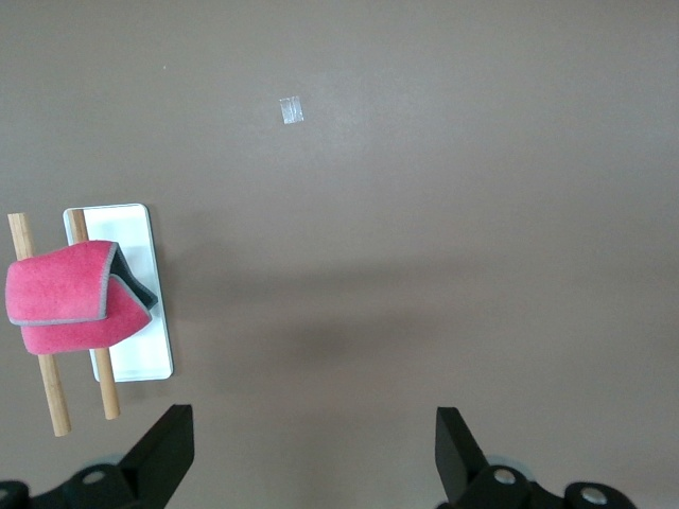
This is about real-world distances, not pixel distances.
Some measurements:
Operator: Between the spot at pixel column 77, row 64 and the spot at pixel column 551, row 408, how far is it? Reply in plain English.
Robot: Taking depth into account, the spot at pixel column 551, row 408 and the spot at pixel column 77, row 64 are 77.0 centimetres apart.
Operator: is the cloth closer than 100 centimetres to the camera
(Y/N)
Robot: Y
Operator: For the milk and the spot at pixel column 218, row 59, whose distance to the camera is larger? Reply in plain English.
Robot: I can't find the milk in this picture.
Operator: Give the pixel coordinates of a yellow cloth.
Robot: This image doesn't seem to have a yellow cloth in it.
